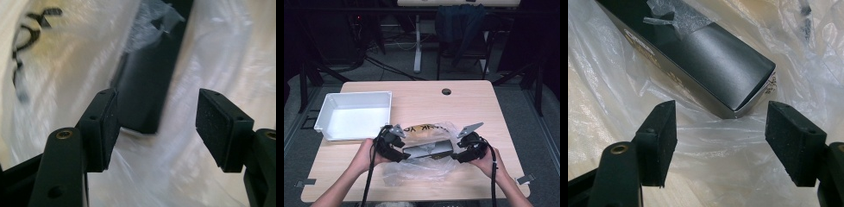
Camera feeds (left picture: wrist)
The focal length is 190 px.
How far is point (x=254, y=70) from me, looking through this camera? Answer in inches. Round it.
9
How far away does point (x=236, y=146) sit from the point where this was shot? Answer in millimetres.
77
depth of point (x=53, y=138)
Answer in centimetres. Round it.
7
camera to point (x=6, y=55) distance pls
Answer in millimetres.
214
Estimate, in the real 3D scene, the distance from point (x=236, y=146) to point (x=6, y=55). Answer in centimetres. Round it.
24
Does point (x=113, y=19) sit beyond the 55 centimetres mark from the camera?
no
